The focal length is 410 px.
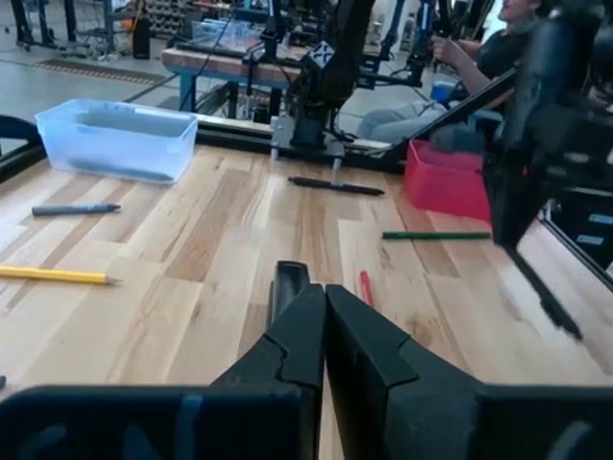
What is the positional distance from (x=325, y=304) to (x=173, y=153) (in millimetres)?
496

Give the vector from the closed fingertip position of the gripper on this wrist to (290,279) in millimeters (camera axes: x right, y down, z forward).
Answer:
(-20, 21, 232)

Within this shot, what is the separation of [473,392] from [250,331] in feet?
1.027

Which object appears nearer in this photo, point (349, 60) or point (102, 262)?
point (102, 262)

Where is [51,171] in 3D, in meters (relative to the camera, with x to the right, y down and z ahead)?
(-0.335, -0.076, 0.531)

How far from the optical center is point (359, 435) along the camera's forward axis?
0.238ft

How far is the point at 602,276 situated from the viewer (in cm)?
51.2

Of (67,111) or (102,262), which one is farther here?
(67,111)

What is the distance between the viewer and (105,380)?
27.2 centimetres

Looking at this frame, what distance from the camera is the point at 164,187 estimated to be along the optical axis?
546mm

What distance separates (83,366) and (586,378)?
0.398m

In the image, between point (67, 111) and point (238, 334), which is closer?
point (238, 334)

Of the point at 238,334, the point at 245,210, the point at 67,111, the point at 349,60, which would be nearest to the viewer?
the point at 238,334

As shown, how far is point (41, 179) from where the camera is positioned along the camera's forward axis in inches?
20.01

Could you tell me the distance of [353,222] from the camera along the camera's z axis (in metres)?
0.542

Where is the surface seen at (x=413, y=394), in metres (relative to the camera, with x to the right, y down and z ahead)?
(0.014, 0.022, 0.055)

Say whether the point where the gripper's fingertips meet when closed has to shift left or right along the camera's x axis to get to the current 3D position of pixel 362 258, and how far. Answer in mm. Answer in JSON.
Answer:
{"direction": "right", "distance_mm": 55}

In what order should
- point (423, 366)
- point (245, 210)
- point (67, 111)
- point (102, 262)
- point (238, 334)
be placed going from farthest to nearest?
point (67, 111)
point (245, 210)
point (102, 262)
point (238, 334)
point (423, 366)

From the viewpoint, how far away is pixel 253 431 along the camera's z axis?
3.5 cm

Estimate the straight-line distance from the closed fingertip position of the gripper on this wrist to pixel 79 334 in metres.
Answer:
0.268

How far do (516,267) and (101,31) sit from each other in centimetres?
568.0

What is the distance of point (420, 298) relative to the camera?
0.417 meters

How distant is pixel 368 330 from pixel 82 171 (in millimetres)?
569

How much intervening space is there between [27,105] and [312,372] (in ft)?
12.561

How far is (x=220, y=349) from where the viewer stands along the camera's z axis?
31.3cm

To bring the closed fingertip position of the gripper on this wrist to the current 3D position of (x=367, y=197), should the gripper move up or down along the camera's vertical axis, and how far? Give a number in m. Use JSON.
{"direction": "up", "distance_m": 0.068}

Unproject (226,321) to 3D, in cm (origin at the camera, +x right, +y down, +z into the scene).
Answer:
(-6.6, 7.6, 34.1)
